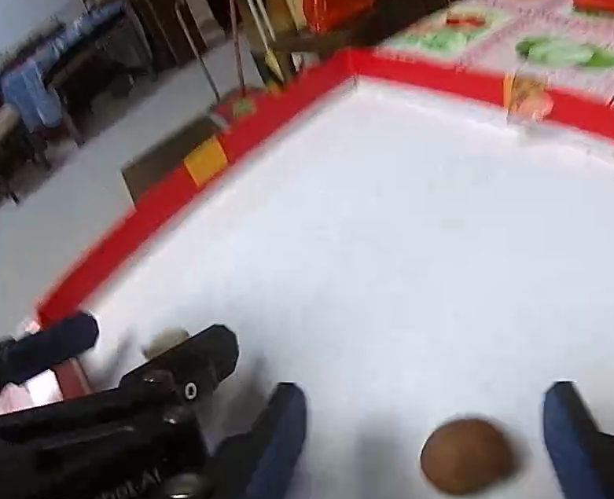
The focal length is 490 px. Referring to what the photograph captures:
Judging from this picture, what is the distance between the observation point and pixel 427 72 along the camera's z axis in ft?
0.784

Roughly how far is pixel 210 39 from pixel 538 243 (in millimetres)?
3614

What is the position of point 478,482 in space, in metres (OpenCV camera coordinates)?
(0.041, 0.060, 0.108)

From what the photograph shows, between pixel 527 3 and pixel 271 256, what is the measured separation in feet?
0.966

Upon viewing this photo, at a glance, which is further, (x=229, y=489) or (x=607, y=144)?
(x=607, y=144)

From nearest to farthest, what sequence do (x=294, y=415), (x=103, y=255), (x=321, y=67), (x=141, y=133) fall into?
(x=294, y=415) → (x=103, y=255) → (x=321, y=67) → (x=141, y=133)

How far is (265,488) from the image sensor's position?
0.084m

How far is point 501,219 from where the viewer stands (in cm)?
17.2

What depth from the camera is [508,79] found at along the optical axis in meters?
0.198

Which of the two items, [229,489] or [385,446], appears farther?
[385,446]

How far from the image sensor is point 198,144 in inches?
36.57

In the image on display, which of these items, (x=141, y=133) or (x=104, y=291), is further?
(x=141, y=133)

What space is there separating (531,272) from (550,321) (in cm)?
2.2

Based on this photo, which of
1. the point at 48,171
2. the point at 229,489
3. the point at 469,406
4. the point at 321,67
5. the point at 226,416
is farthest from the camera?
the point at 48,171

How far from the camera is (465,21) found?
318mm

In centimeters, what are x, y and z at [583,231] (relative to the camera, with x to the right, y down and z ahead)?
(9.8, -0.7, 15.3)

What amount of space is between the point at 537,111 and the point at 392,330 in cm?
11.6

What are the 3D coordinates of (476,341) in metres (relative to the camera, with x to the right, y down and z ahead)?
(0.052, 0.029, 0.141)

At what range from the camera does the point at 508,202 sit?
6.95 inches

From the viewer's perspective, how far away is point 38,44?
10.437ft

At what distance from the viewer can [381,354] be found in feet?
0.494

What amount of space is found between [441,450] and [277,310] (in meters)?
0.087

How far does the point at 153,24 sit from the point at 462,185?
326.0 cm
